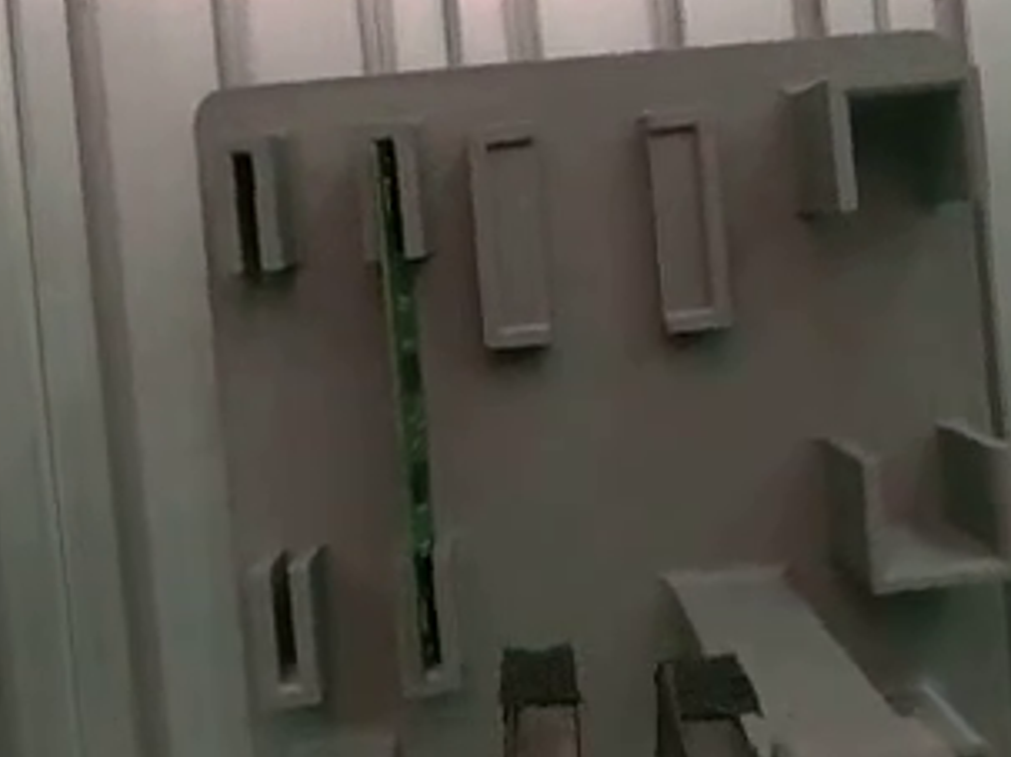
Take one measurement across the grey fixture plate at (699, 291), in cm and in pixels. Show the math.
Physical span ≈ 20.6 cm
Edge pixels: (231, 492), (989, 426)
Span in the image = √((989 − 231)² + (492 − 426)²) = 761 px
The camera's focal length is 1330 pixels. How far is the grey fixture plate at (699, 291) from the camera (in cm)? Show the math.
Depth = focal length × physical span / span in the image = 1330 × 20.6 / 761 = 36.0 cm
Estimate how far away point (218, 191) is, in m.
0.34
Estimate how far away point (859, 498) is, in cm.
32.8
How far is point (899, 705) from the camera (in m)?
0.34
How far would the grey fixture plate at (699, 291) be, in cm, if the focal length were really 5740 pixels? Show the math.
Depth = focal length × physical span / span in the image = 5740 × 20.6 / 761 = 155.4 cm
